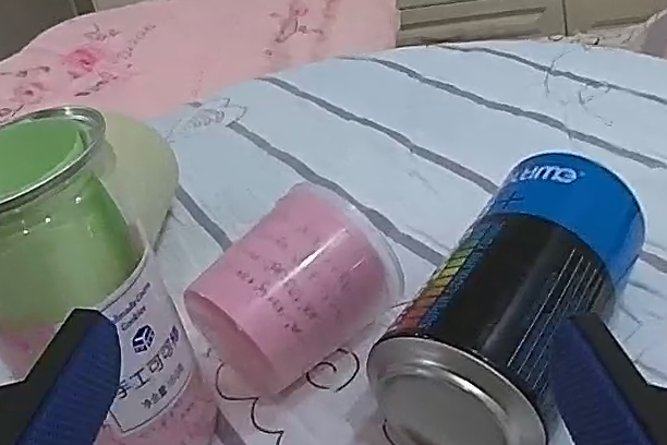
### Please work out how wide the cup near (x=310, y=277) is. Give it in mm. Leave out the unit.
77

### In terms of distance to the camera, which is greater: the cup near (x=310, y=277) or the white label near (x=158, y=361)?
cup

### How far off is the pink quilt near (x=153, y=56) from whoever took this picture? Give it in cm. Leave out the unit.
128.3

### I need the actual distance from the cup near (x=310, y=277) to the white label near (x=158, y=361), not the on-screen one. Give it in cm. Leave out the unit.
6.6

